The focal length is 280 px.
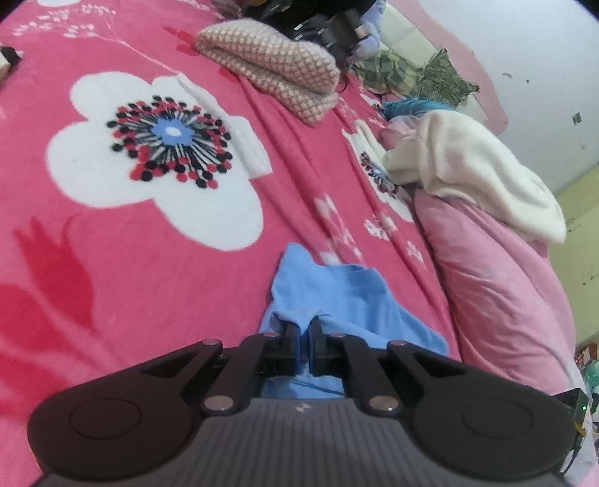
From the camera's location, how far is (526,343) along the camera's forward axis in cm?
30.4

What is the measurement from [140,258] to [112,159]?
93 millimetres

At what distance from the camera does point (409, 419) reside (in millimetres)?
54

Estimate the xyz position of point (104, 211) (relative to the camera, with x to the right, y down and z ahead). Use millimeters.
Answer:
(-137, -31, 158)

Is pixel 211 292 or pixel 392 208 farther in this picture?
pixel 392 208

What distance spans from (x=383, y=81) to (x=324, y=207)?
0.994 m

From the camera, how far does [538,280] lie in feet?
1.231

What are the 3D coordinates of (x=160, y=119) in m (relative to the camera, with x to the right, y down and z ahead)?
(-0.140, -0.135, 0.229)

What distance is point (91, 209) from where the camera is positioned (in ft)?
0.496

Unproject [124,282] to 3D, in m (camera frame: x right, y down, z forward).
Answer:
(-0.110, 0.017, 0.149)

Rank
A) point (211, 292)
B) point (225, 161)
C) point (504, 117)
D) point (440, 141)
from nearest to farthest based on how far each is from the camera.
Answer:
point (211, 292) → point (225, 161) → point (440, 141) → point (504, 117)

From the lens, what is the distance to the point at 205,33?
0.332 metres

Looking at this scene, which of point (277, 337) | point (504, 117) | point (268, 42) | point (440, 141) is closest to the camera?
point (277, 337)

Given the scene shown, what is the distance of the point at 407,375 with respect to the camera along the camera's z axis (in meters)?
0.074

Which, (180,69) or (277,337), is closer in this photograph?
(277,337)

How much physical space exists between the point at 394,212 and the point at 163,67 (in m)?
0.433

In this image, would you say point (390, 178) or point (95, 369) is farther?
point (390, 178)

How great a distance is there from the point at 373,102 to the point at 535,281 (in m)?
0.828

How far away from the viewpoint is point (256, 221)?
0.246 metres

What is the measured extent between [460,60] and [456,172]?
1145mm

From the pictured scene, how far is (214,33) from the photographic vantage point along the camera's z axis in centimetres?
33.3

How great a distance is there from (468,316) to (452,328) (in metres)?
0.033

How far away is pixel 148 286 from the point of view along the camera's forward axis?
0.159 metres
